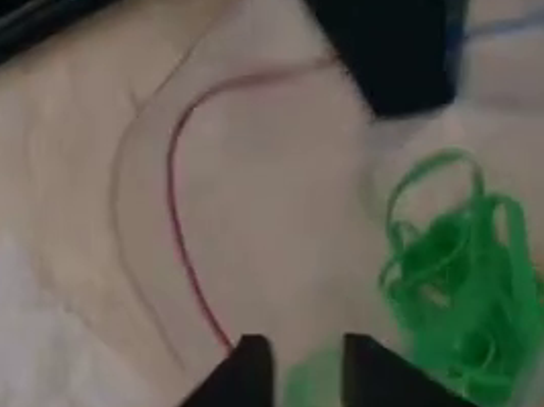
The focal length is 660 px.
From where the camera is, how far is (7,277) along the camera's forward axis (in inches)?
17.35

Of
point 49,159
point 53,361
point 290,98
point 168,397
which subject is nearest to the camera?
point 168,397

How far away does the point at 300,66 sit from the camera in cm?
44.8

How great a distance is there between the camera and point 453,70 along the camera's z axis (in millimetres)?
115

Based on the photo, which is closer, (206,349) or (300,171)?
(206,349)

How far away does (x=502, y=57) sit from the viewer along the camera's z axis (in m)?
0.403

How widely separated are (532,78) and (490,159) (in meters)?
0.059

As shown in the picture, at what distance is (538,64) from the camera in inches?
15.49

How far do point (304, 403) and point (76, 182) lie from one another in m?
0.230

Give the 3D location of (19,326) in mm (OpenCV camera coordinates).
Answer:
(-164, 80, 418)

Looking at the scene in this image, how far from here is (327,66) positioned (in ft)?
1.448

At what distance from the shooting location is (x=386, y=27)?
0.116 m

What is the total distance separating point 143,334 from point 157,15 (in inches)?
10.10

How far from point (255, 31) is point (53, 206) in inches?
7.39

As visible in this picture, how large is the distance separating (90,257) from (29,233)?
0.190 ft

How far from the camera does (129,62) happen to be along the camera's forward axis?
1.643ft

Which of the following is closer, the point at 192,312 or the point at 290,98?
the point at 192,312

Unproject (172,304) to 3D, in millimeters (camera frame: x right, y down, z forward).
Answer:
(-60, 61, 392)

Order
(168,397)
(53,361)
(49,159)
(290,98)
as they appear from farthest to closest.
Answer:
1. (49,159)
2. (290,98)
3. (53,361)
4. (168,397)

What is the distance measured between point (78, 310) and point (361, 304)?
18.0 cm

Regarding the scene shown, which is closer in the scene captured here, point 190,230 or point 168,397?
point 168,397

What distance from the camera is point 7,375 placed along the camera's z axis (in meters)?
0.405

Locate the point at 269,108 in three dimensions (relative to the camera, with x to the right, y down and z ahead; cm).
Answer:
(-0.2, -6.1, 43.8)
